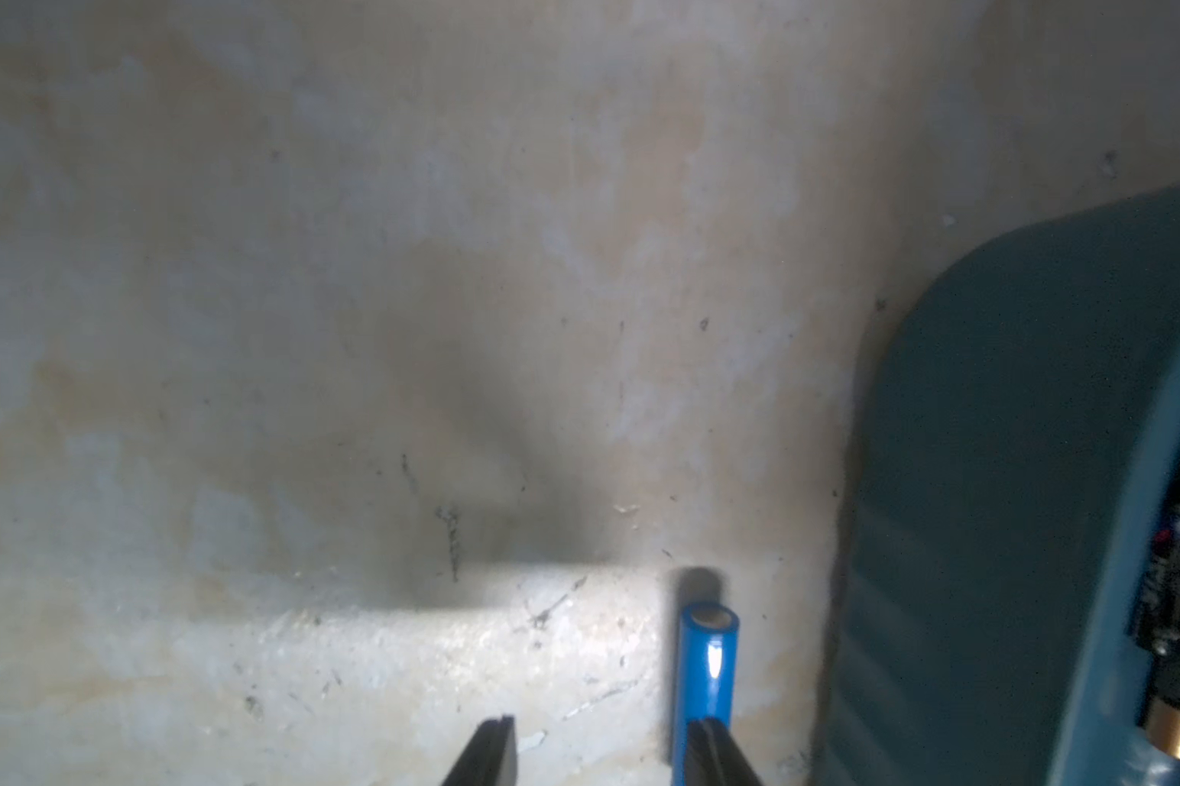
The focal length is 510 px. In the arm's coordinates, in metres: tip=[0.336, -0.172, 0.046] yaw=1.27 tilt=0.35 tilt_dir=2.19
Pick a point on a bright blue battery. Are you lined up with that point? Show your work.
Bright blue battery: pixel (705, 620)
Spot straight below the gripper: (589, 646)
Gap right in the image ≈ 0.026 m
Gap up in the image ≈ 0.008 m
Image right, in the arm's axes = (cos(yaw), sin(yaw)) = (cos(1.27), sin(1.27)) = (0.296, 0.955)
Image up, in the arm's axes = (-sin(yaw), cos(yaw)) = (-0.955, 0.296)
Move = gap right * image right + gap up * image up = 0.026 * (0.296, 0.955) + 0.008 * (-0.955, 0.296) = (0.000, 0.027) m
Target = tip + move = (0.336, -0.172) + (0.000, 0.027) = (0.336, -0.145) m
Length of the move = sqrt(0.000^2 + 0.027^2) = 0.027 m
Lined up (within 0.02 m)? 0.027 >= 0.02, so no
